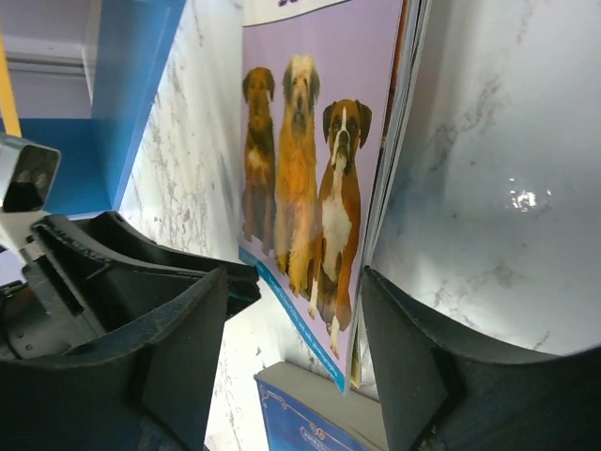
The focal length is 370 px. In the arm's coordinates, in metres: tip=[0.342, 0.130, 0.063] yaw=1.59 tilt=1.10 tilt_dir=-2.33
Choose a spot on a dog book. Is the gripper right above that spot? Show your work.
Dog book: at (324, 108)
Spot straight below the gripper: (350, 263)
Offset right in the image ~ -0.022 m
Offset up in the image ~ 0.070 m
Image right, in the arm's axes = (cos(yaw), sin(yaw)) = (cos(1.59), sin(1.59)) = (-0.019, 1.000)
Image up, in the arm's axes = (-sin(yaw), cos(yaw)) = (-1.000, -0.019)
Move = offset right * image right + offset up * image up = -0.022 * (-0.019, 1.000) + 0.070 * (-1.000, -0.019) = (-0.070, -0.023) m
New position = tip + move = (0.342, 0.130) + (-0.070, -0.023) = (0.272, 0.107) m
Length of the move = sqrt((-0.070)**2 + (-0.023)**2) = 0.074 m
Lined up (within 0.02 m)? 0.074 >= 0.02, so no
